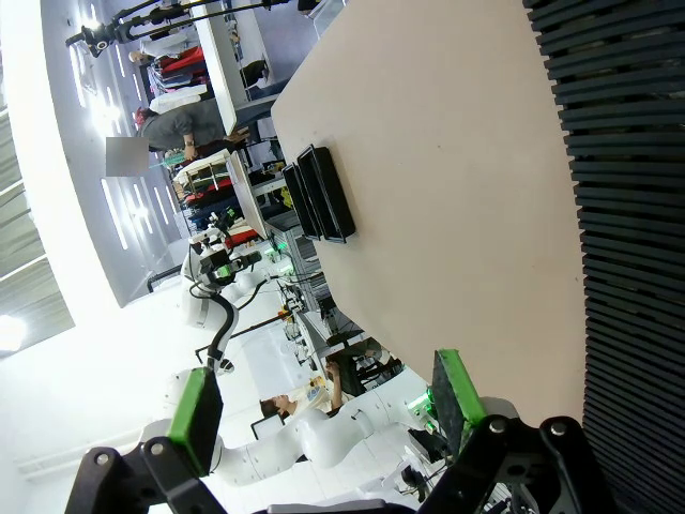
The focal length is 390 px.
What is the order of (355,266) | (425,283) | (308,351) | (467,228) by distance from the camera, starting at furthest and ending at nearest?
(308,351)
(355,266)
(425,283)
(467,228)

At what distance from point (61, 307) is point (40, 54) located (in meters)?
3.024

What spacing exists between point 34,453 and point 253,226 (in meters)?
4.323

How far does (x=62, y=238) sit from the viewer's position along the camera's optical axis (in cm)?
345.3

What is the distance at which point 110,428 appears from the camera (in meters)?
3.780

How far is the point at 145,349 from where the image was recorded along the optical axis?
12.829ft

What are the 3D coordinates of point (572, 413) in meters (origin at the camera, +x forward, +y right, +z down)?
(0.306, 0.217, 0.141)

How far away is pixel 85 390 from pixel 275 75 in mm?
4188

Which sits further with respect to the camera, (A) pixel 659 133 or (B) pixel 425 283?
(B) pixel 425 283

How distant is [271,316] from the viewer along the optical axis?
10.071 feet

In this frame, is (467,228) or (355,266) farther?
(355,266)

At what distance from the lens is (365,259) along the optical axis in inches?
28.46

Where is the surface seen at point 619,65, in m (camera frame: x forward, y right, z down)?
(0.143, 0.141, -0.103)

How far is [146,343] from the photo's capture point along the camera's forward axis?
391.7 cm

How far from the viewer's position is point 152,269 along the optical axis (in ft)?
18.454

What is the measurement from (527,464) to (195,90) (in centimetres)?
467.0

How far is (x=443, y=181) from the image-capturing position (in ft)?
1.274

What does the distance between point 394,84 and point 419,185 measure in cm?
12.1

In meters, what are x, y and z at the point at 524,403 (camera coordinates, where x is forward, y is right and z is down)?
(0.381, 0.201, 0.153)

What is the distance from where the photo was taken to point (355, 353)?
2.805 metres

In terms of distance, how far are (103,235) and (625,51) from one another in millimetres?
4935

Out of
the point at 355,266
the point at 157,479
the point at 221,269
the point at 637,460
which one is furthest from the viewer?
the point at 221,269
